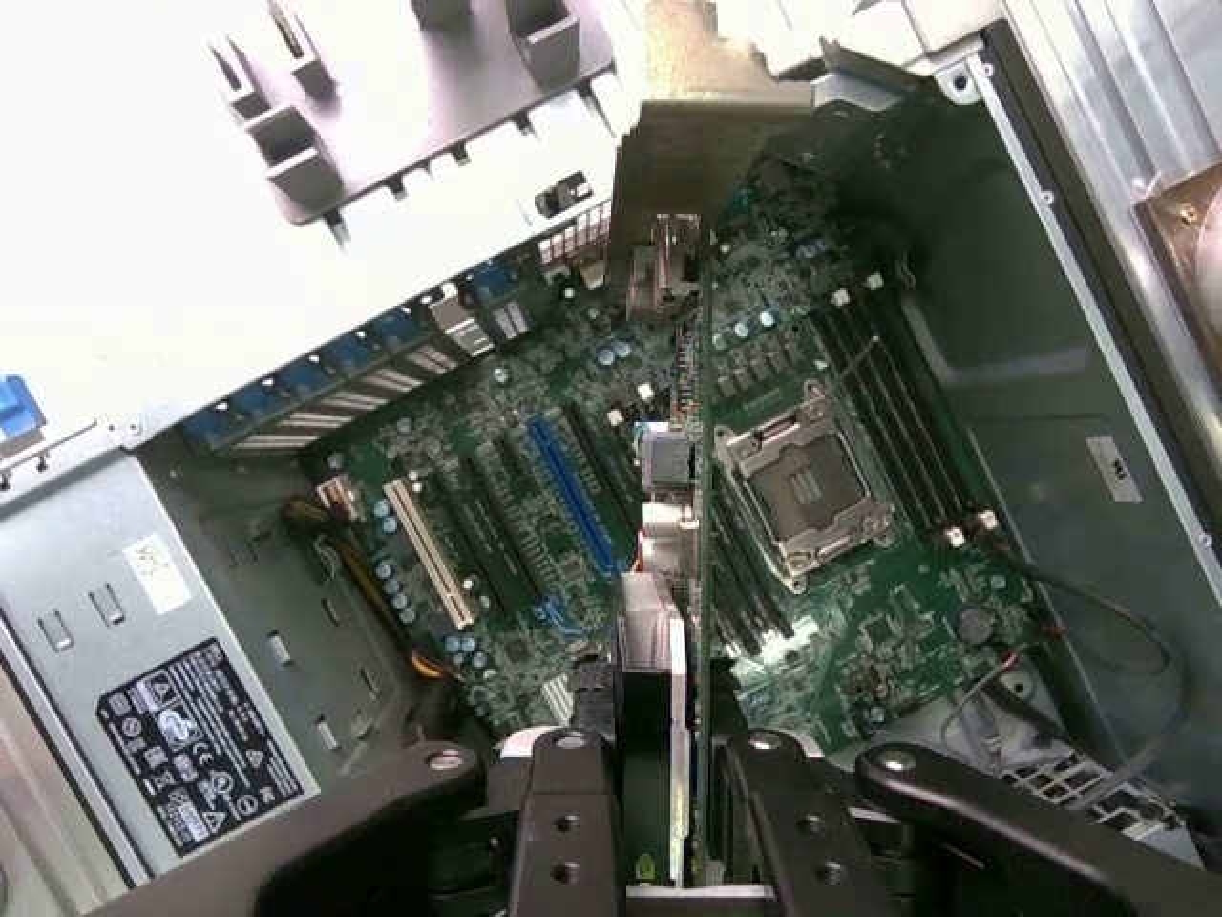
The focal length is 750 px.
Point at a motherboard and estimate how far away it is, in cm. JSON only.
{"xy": [489, 488], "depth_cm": 40.8}
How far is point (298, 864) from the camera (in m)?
0.08
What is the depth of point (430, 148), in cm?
41.7
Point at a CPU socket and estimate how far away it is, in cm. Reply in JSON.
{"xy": [795, 472], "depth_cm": 41.3}
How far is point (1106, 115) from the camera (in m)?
0.44
